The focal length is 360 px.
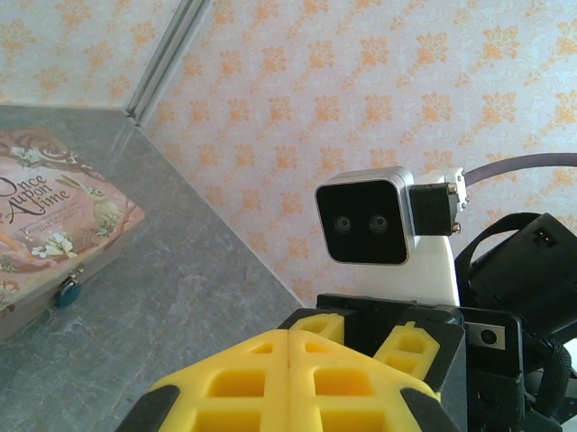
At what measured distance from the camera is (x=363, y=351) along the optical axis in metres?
0.166

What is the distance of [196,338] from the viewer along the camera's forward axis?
1.559 feet

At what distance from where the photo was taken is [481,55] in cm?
54.2

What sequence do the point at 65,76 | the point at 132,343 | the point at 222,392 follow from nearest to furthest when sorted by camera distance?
the point at 222,392 → the point at 132,343 → the point at 65,76

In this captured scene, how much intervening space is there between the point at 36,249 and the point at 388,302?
0.326m

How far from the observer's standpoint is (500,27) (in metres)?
0.525

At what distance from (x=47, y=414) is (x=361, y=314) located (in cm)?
32.3

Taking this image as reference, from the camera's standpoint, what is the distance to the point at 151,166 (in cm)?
68.1

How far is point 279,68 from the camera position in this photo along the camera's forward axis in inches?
26.57

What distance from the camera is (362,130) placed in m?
0.640

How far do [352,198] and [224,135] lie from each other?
0.638 m

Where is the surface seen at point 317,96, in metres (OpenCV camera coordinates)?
(0.063, -0.224, 0.658)

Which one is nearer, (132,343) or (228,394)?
(228,394)

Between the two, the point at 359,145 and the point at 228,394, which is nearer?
the point at 228,394

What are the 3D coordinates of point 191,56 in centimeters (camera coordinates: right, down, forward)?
(-19.5, -34.0, 74.4)

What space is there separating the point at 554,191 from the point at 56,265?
0.675m

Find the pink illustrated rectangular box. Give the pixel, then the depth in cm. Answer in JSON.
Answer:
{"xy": [54, 211], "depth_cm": 36.9}

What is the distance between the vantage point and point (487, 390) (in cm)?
14.2
